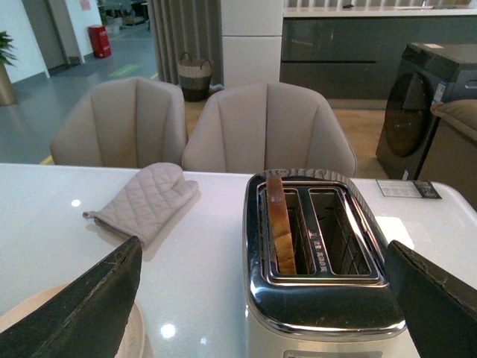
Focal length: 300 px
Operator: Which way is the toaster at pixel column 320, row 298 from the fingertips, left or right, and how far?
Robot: Right: 2.5 inches.
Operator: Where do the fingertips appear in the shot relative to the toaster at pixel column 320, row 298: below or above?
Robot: Above.
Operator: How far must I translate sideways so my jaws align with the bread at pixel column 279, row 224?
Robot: Right: 1.3 inches.
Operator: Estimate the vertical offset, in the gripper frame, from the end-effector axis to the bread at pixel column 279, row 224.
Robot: Down: 4.8 inches.
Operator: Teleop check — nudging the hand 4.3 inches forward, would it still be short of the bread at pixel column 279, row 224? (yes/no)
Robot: Yes.
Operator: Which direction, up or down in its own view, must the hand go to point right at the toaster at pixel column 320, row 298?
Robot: Down.
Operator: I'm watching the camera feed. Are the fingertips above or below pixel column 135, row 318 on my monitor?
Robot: Above.
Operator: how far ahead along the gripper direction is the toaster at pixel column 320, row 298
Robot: 3.9 inches.
